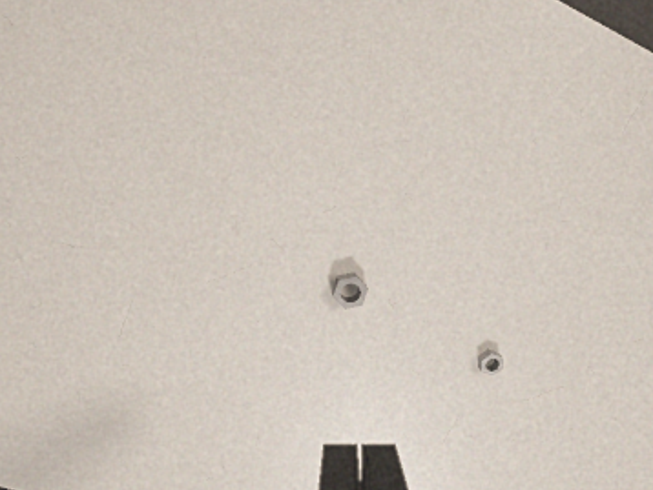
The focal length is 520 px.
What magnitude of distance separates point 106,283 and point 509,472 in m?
0.207

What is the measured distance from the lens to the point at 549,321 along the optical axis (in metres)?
0.229

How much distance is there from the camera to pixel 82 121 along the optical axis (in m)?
0.193

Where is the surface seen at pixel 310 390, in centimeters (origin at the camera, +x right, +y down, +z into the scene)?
(-0.7, 6.6, 22.7)

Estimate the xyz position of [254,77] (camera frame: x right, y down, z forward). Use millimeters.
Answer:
(-26, -60, 194)

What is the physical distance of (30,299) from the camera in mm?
206

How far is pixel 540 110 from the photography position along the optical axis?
206mm

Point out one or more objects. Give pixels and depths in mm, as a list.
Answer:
- nut (352, 299): 214 mm

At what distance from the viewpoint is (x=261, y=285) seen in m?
0.213

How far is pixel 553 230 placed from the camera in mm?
219

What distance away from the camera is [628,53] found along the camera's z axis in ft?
0.670

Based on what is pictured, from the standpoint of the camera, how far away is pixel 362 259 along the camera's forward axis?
21.4cm
